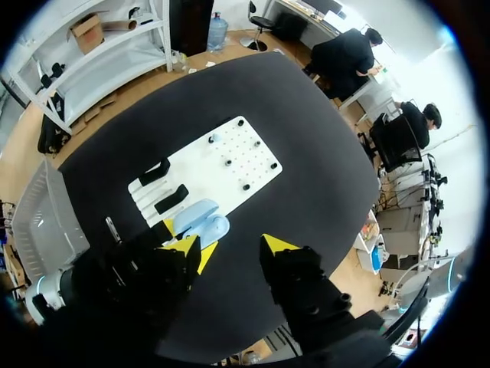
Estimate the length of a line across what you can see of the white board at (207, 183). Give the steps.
Real size: about 15.8 cm
Edge pixels: (185, 147), (226, 214)
Apparent size = sqrt((226 - 185)^2 + (214 - 147)^2) = 79 px
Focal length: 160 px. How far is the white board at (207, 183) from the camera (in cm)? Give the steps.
Depth = focal length * real size / apparent size = 160 * 15.8 / 79 = 32.0 cm
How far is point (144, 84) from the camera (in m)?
1.108
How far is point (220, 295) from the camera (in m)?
0.268
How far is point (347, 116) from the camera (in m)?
1.651
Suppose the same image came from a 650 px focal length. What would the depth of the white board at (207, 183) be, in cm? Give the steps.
Depth = focal length * real size / apparent size = 650 * 15.8 / 79 = 130.0 cm
